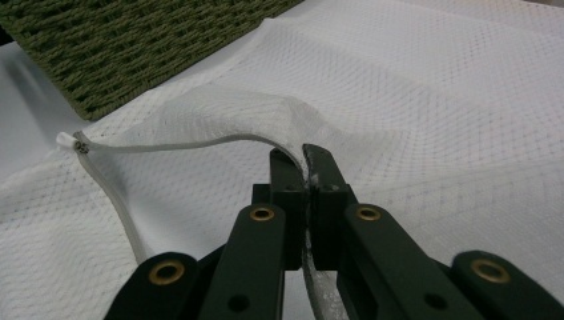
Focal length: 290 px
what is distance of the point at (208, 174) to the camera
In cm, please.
20.1 centimeters
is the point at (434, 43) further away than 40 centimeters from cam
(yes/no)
no
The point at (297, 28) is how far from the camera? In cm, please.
30.4 centimeters
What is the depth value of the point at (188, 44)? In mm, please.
289 millimeters
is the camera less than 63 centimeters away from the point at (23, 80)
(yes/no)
yes
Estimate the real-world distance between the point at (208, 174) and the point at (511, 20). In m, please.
0.318 meters
